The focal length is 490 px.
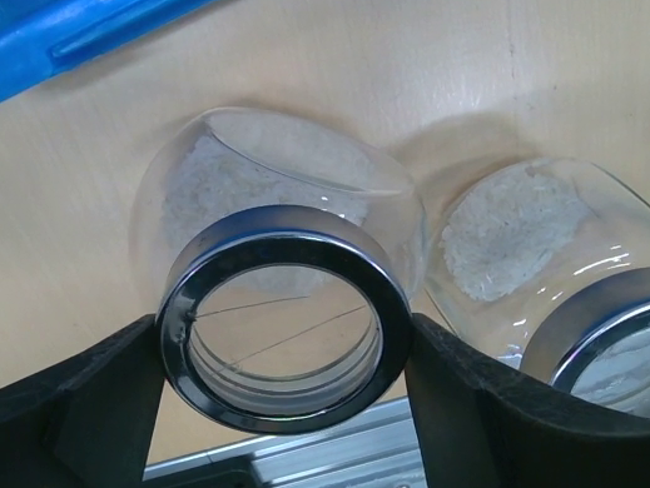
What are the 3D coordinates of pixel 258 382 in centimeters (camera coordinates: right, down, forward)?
(-2.0, 4.1, 14.2)

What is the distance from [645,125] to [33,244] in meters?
0.28

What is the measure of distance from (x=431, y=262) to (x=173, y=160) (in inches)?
5.20

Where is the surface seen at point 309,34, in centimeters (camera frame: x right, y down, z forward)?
(-0.6, -8.2, 19.4)

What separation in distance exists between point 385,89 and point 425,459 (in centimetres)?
14.6

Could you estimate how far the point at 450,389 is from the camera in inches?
3.99

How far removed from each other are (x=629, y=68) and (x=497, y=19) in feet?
0.21

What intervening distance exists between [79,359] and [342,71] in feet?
0.49

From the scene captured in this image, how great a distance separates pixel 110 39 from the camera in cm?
14.2

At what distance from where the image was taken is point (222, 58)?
0.635 feet

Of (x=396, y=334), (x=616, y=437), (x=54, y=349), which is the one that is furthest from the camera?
(x=54, y=349)

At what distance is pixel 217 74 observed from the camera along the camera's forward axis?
0.20 metres

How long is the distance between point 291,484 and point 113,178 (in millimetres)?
224

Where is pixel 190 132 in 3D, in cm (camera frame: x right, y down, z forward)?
(-5.5, -4.6, 20.0)

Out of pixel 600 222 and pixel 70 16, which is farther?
pixel 600 222

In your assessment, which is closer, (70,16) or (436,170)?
(70,16)

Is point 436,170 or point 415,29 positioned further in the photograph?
point 436,170

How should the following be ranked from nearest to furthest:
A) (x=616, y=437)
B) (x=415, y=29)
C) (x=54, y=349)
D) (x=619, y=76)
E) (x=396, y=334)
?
(x=616, y=437) < (x=396, y=334) < (x=415, y=29) < (x=619, y=76) < (x=54, y=349)

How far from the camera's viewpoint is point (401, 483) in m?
0.33

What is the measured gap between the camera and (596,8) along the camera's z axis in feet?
0.67

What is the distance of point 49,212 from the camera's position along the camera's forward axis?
0.21m

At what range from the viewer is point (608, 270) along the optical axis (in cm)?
15.6

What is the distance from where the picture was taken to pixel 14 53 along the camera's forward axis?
0.14 meters
